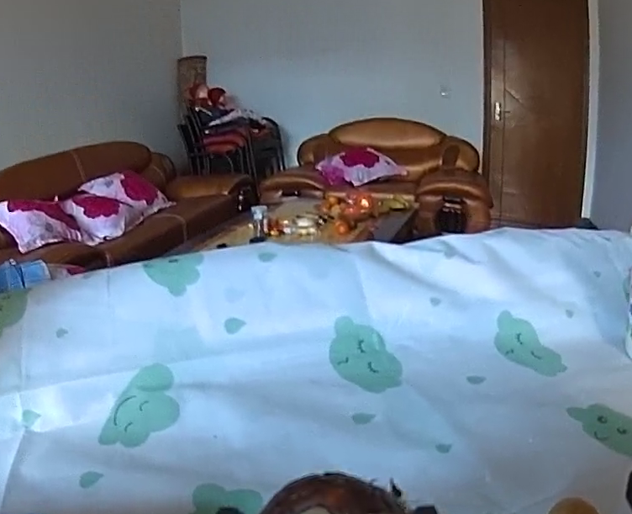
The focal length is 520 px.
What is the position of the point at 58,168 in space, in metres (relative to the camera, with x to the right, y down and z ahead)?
(-1.505, -0.604, 2.775)

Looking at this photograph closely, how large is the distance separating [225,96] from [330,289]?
13.946 ft

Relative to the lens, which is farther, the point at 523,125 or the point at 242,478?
the point at 523,125

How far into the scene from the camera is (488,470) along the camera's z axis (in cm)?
22.2

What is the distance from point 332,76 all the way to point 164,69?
1430 mm

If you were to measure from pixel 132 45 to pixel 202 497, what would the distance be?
423.5 cm

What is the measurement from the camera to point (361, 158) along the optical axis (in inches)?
139.67

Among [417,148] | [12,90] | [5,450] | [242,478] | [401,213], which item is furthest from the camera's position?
[417,148]

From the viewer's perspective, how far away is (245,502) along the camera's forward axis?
0.679 feet

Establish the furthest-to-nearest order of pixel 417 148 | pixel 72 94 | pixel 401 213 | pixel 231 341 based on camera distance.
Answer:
pixel 417 148 > pixel 72 94 > pixel 401 213 > pixel 231 341

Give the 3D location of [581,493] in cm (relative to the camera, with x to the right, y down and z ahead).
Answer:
(12.7, 10.4, 20.0)

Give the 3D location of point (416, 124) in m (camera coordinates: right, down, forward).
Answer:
(0.748, -1.040, 3.825)

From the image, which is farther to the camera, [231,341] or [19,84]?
[19,84]

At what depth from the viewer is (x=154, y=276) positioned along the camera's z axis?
0.348 m

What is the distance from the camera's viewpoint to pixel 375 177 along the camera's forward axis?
3.447 metres

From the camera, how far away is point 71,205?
2.460 meters

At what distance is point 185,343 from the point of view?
324mm

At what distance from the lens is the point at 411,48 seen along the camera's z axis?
4.002m

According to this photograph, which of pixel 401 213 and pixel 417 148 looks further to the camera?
pixel 417 148

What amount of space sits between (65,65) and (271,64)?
180.5 centimetres

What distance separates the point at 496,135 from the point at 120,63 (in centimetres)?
300.4

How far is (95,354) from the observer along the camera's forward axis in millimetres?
309

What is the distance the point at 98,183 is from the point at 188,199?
64.3 cm
